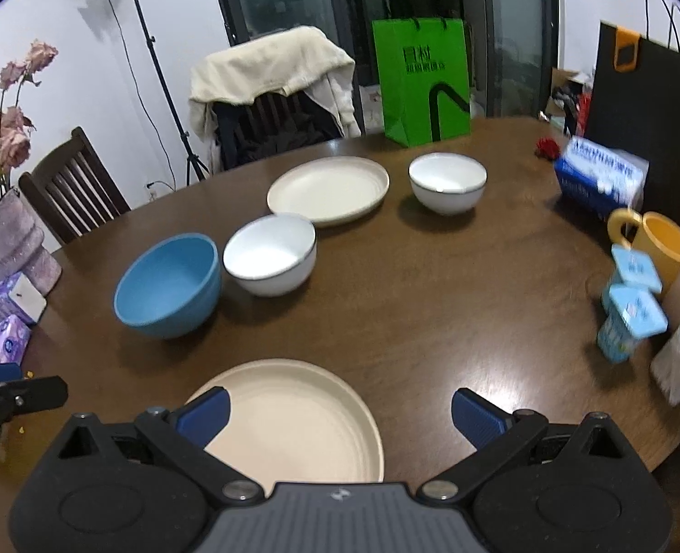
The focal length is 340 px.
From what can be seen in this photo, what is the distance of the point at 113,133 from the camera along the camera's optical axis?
3.916 ft

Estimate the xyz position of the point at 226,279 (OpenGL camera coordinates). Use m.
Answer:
(-0.158, -0.002, -0.455)

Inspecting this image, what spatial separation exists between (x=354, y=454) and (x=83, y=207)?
1.127 metres

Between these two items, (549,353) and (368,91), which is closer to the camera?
(549,353)

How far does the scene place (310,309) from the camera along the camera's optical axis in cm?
39.3

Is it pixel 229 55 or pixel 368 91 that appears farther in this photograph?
pixel 368 91

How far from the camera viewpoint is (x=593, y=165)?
1.275 feet

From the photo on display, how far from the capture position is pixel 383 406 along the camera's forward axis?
29.7 cm

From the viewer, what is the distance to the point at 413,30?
502mm

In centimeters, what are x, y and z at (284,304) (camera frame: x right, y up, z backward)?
(-6.6, -3.3, -40.4)

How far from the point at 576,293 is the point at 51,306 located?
89.7cm

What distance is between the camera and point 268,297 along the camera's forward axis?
41.7cm

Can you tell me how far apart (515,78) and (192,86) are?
2377 millimetres

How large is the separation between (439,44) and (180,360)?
0.696 m

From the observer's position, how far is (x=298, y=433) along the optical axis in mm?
277

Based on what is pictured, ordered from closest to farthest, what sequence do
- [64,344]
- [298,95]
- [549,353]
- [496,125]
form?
[549,353] → [64,344] → [496,125] → [298,95]

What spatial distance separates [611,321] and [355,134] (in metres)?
1.427

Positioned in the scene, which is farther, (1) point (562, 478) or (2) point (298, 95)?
(2) point (298, 95)

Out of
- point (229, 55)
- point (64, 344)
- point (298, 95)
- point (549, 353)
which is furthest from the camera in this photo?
point (298, 95)

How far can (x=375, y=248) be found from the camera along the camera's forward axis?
1.477 feet

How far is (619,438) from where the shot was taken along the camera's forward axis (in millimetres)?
60

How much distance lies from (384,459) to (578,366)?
22.4 cm

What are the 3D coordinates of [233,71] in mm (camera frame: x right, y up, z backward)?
(-411, 813, -1113)
